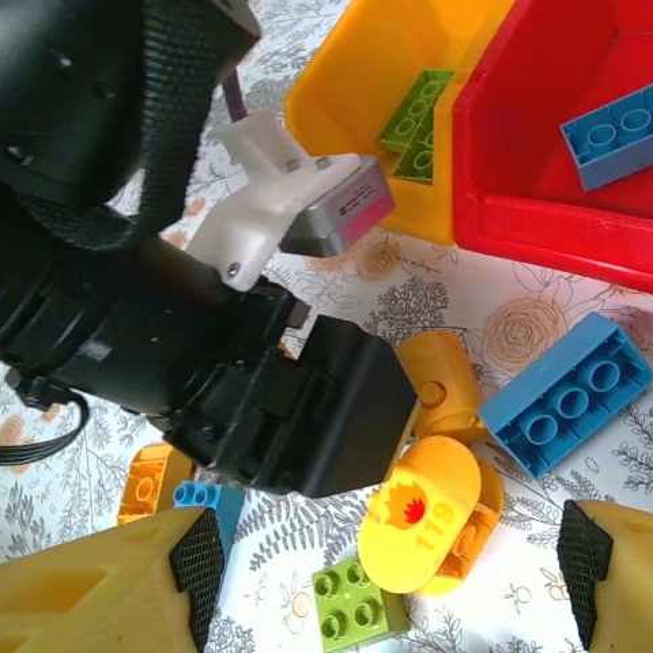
Q: Does dragging the long blue brick seen at [592, 373] rightward take it away from the middle of the image?
1. no
2. yes
A: 2. yes
Q: If I drag the orange lego seen at [429, 523] straight away from the long blue brick seen at [592, 373], which way does it move in the image, left or right?
1. right
2. left
A: 2. left
